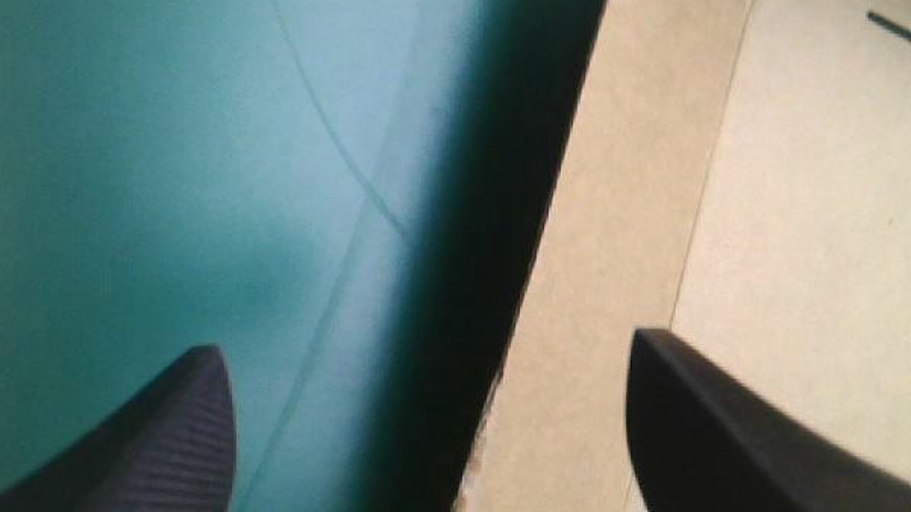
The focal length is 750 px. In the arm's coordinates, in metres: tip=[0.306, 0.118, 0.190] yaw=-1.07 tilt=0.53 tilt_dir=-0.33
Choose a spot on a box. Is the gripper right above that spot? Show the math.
Box: at (731, 209)
Where the gripper would land: (265, 295)
Gap right in the image ≈ 0.193 m
Gap up in the image ≈ 0.020 m
Image right, in the arm's axes = (cos(yaw), sin(yaw)) = (cos(-1.07), sin(-1.07)) = (0.480, -0.877)
Image up, in the arm's axes = (-sin(yaw), cos(yaw)) = (0.877, 0.480)
Move = gap right · image right + gap up · image up = 0.193 · (0.480, -0.877) + 0.020 · (0.877, 0.480) = (0.110, -0.160) m
Target = tip + move = (0.306, 0.118) + (0.110, -0.160) = (0.416, -0.042) m
Distance to move = √(0.110² + (-0.160)²) = 0.194 m
Lined up (within 0.02 m)? 0.194 ≥ 0.02, so no
